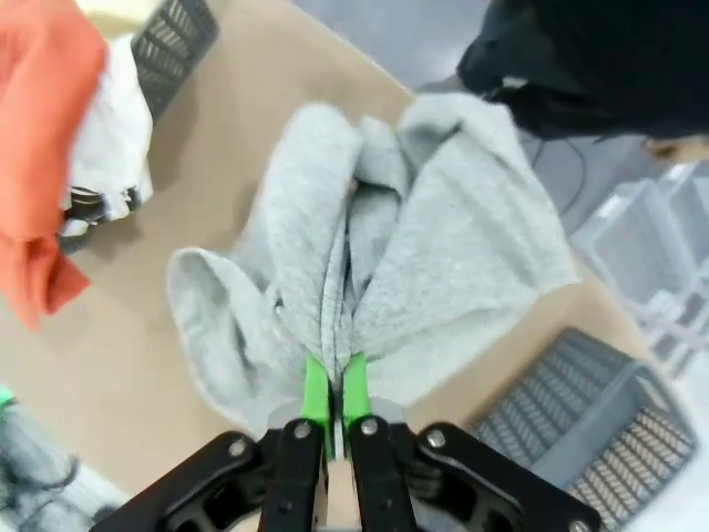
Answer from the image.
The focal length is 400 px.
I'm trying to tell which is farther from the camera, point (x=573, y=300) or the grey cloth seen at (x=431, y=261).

Point (x=573, y=300)

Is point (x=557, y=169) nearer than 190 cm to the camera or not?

Yep

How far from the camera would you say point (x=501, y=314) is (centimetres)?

~16.2 cm

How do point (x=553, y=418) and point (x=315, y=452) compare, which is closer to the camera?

Point (x=315, y=452)

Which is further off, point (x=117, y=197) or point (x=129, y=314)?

Point (x=129, y=314)

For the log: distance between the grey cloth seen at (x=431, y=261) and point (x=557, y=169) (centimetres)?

~134.0 cm

